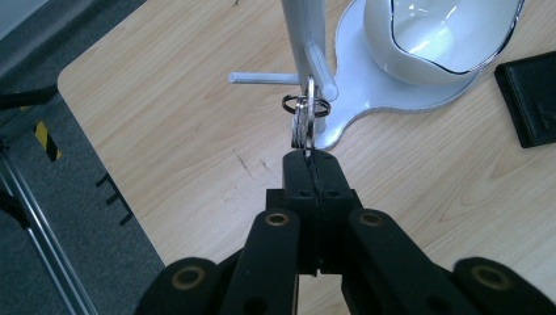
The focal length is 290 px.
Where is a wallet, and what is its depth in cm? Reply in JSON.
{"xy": [533, 99], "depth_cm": 29.3}
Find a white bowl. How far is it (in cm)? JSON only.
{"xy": [439, 33], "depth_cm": 32.0}
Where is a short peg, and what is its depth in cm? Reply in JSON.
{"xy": [320, 67], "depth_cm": 10.6}
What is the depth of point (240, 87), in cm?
36.3
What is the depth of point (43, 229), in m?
1.105
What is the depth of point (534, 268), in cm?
28.0
